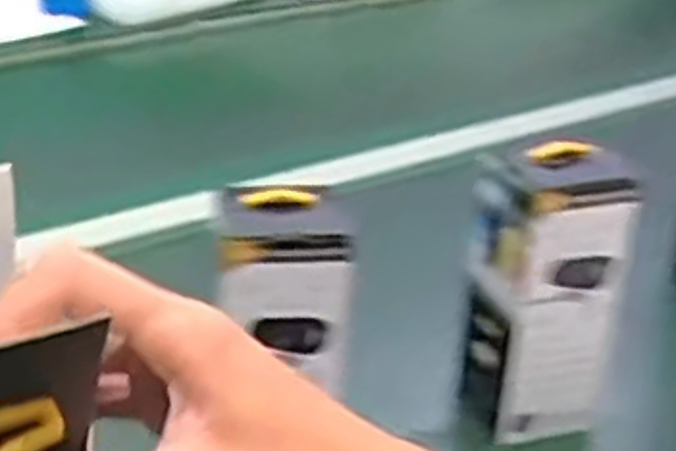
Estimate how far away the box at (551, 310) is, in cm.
74.3
